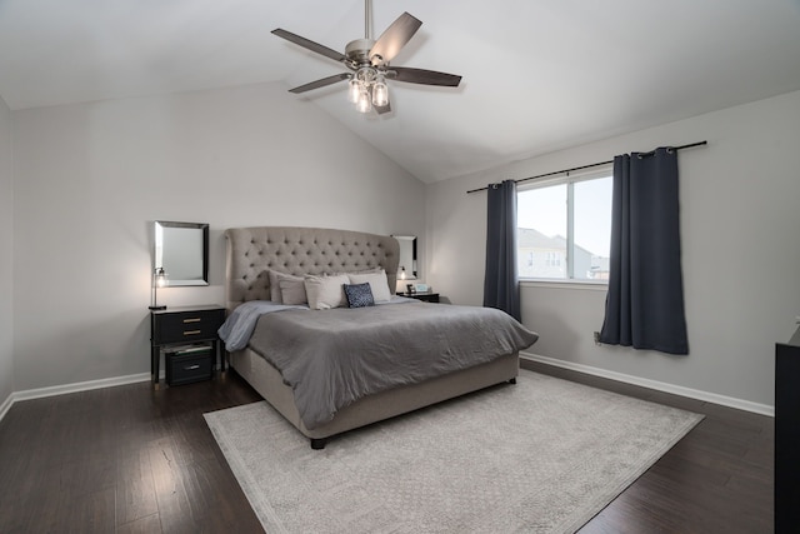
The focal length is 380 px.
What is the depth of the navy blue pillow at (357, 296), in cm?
403.9
